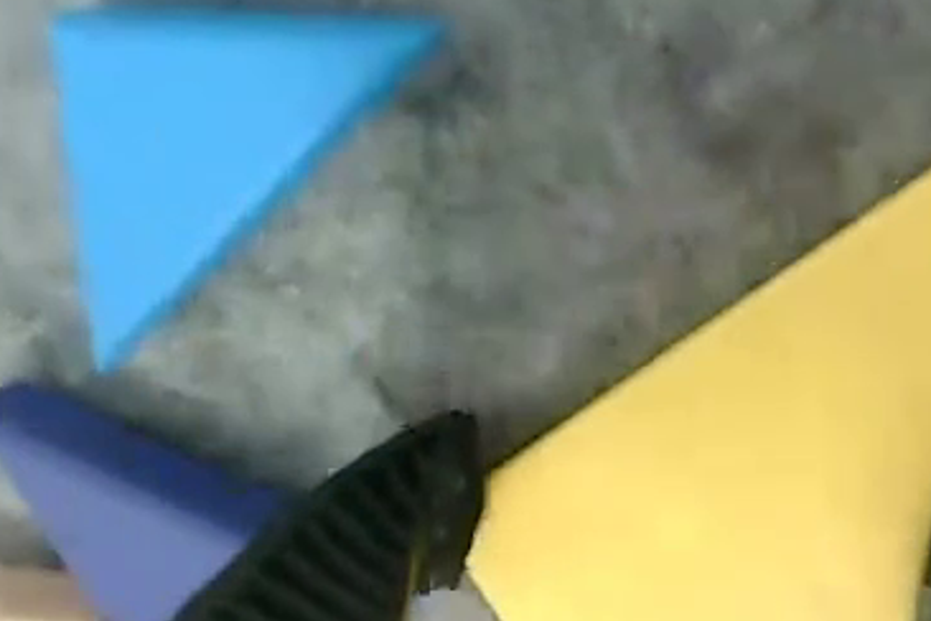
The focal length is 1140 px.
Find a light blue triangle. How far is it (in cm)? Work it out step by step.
Pixel: (197, 113)
Opposite edges: (82, 10), (275, 202)
Size in pixels = sqrt((275 - 82)**2 + (202 - 10)**2) = 272 px
Real size ~ 2.3 cm
Distance = focal length * real size / size in pixels = 1140 * 2.3 / 272 = 9.6 cm
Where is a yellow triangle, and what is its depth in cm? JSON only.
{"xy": [700, 556], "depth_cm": 11.3}
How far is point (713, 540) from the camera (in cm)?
11.3
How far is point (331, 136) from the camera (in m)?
0.101
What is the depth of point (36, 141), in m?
0.113
